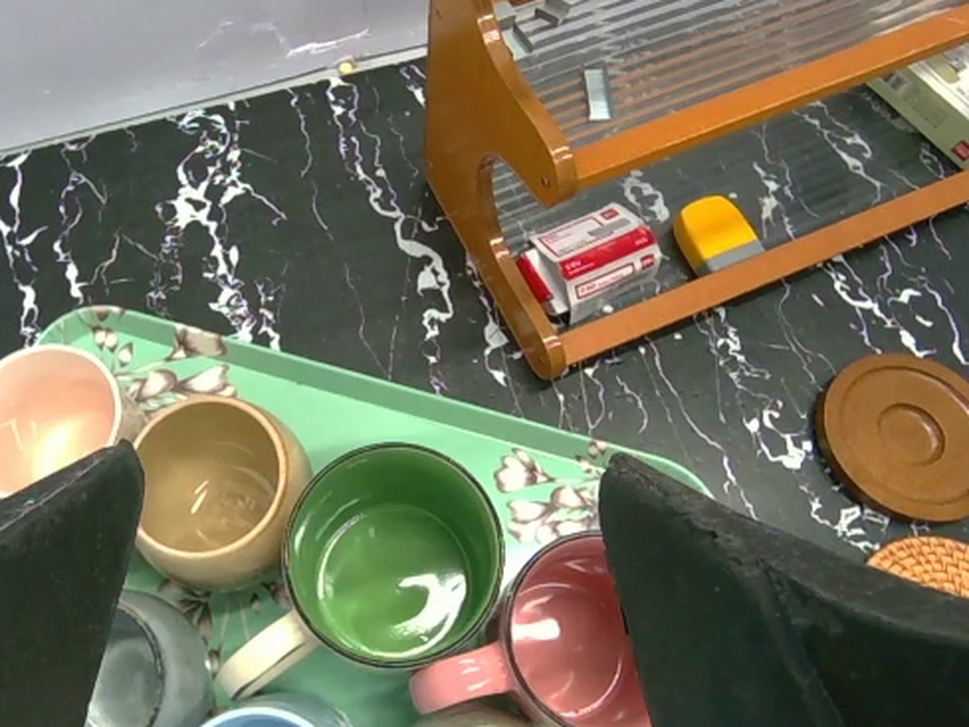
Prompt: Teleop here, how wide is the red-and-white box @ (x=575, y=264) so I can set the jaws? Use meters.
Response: 0.06 meters

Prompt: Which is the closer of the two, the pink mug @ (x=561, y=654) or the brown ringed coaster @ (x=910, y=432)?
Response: the pink mug

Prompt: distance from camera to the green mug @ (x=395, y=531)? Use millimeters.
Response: 454 millimeters

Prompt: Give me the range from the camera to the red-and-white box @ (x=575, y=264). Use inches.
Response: 20 inches

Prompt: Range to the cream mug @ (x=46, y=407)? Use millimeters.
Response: 454 millimeters

